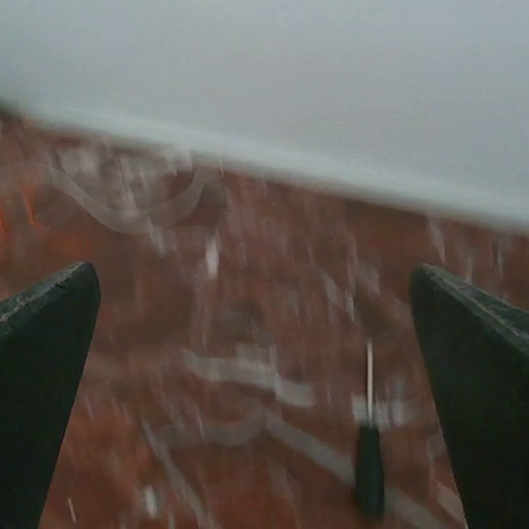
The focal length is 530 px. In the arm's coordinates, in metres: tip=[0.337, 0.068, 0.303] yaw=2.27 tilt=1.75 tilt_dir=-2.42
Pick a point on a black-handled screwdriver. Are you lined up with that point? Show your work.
Black-handled screwdriver: pixel (368, 451)
Going straight down, the gripper lands: below the picture
Error right in the picture ≈ 0.122 m
Error up in the picture ≈ 0.084 m
Picture right, in the arm's axes = (cos(yaw), sin(yaw)) = (cos(2.27), sin(2.27)) = (-0.644, 0.765)
Picture up, in the arm's axes = (-sin(yaw), cos(yaw)) = (-0.765, -0.644)
Move = error right * picture right + error up * picture up = 0.122 * (-0.644, 0.765) + 0.084 * (-0.765, -0.644) = (-0.143, 0.039) m
Goal = tip + move = (0.337, 0.068) + (-0.143, 0.039) = (0.194, 0.107) m
Length of the move = sqrt((-0.143)^2 + 0.039^2) = 0.148 m
Lined up (within 0.02 m)? 0.148 >= 0.02, so no
